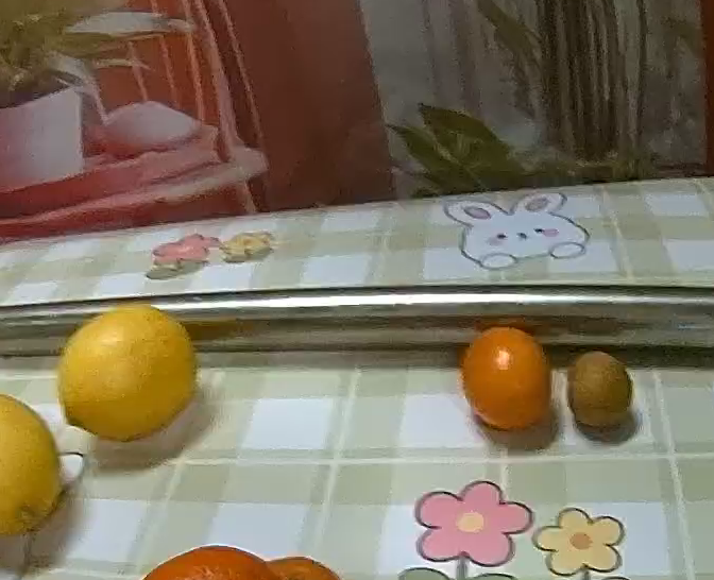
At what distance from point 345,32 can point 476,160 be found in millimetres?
160

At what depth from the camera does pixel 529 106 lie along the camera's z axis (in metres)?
0.667

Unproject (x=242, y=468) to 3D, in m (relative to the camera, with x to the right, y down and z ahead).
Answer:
(-0.046, 0.072, 0.314)

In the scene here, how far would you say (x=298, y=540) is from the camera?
27.6cm

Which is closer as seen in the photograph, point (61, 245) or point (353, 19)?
point (61, 245)

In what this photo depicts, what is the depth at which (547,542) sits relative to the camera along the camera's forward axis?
0.259m

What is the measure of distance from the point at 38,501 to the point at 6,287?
25.5 cm

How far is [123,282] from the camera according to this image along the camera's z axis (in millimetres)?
470

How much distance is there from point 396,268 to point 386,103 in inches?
11.47

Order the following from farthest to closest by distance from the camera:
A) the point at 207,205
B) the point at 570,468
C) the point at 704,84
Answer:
the point at 207,205 → the point at 704,84 → the point at 570,468

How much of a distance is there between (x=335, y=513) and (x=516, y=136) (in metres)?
0.477

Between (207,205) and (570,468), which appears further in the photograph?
(207,205)

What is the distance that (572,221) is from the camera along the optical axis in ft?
1.462

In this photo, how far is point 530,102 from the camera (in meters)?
0.664

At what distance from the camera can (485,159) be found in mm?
697

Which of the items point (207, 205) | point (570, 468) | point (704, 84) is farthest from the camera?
point (207, 205)

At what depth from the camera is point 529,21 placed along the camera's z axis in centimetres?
62.5

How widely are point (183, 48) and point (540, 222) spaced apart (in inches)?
14.39

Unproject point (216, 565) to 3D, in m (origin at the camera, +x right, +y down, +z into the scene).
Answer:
(-0.024, 0.047, 0.129)

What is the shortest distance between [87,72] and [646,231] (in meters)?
0.491

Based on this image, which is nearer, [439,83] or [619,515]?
[619,515]

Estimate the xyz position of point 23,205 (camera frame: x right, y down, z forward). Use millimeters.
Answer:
(-325, -92, 738)

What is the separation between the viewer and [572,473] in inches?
11.21
